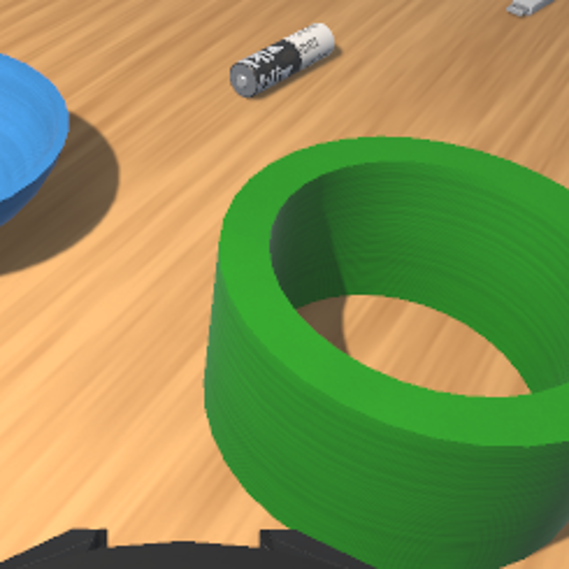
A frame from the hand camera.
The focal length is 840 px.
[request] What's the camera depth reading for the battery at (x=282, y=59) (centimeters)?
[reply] around 32 cm
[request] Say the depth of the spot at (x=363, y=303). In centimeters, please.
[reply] around 25 cm
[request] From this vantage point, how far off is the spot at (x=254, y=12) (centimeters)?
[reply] around 38 cm
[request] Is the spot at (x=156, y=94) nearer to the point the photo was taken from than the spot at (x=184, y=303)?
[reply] no
